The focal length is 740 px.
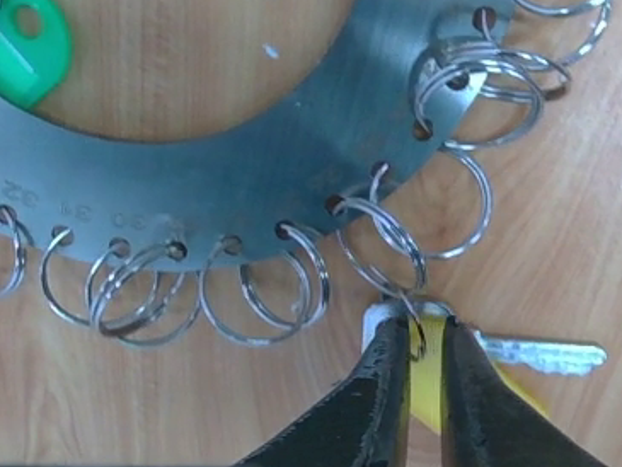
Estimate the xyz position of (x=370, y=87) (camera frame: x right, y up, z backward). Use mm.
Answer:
(11, 27, -136)

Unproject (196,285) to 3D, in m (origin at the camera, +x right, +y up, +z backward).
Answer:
(-0.024, -0.011, -0.165)

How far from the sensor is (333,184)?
14.6 cm

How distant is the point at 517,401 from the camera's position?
9.8cm

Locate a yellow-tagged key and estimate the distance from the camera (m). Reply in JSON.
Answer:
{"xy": [541, 353], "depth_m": 0.156}

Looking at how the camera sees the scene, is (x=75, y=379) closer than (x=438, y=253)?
No

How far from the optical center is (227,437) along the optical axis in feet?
0.59

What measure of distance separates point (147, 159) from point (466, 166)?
0.06 meters

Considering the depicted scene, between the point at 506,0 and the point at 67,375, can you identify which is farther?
the point at 67,375

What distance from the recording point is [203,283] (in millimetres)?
163

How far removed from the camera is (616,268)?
146mm

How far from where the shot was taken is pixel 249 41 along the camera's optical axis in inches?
5.52

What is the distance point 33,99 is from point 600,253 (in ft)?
0.38

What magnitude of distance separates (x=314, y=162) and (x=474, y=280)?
0.137 ft

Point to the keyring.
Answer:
(208, 181)

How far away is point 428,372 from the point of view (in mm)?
160

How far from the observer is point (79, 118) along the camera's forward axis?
0.502 feet

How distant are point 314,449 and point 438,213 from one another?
74 mm

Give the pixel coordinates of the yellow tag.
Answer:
[426,386]

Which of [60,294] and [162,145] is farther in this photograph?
[60,294]
